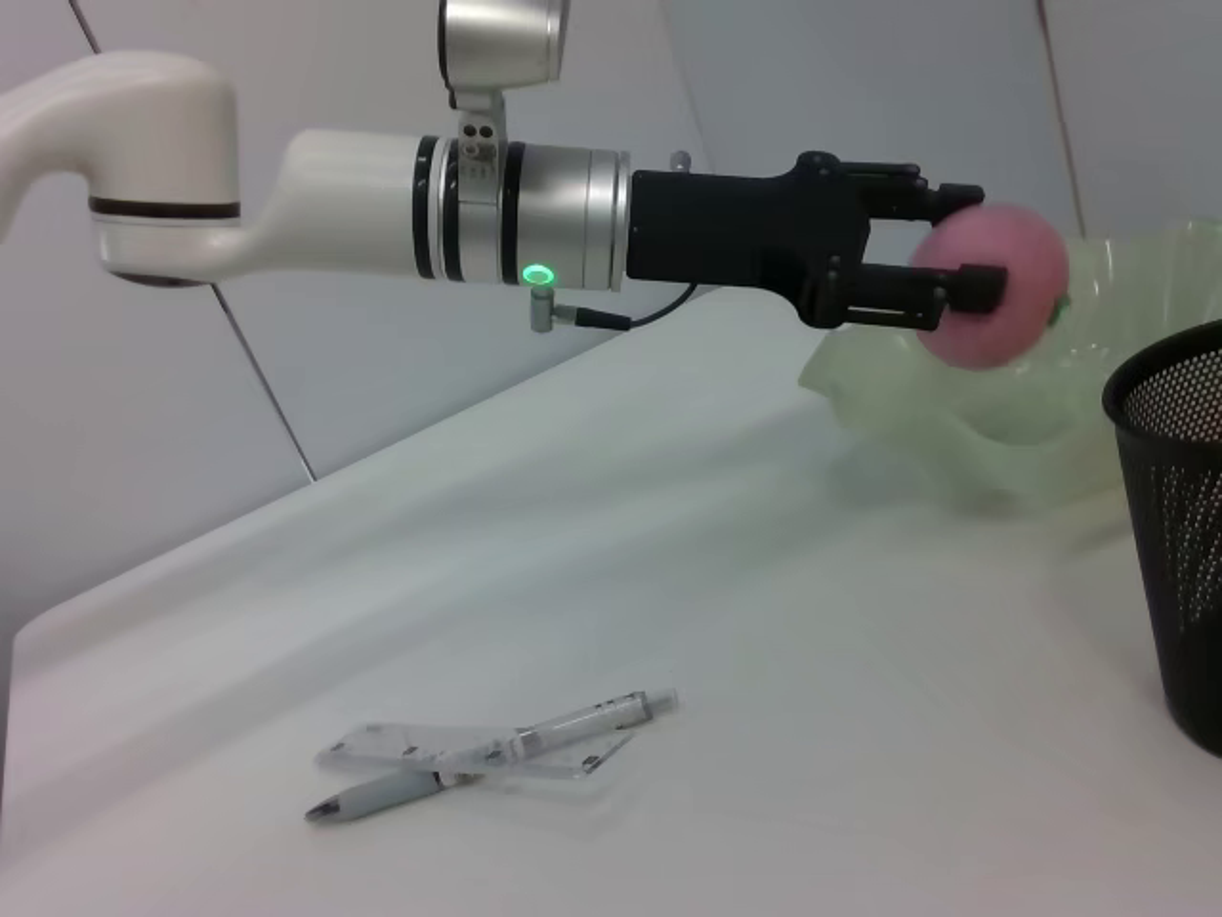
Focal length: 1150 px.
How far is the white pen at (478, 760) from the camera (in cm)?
44.2
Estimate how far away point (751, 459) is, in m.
0.633
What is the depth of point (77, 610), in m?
0.770
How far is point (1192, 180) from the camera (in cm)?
55.9
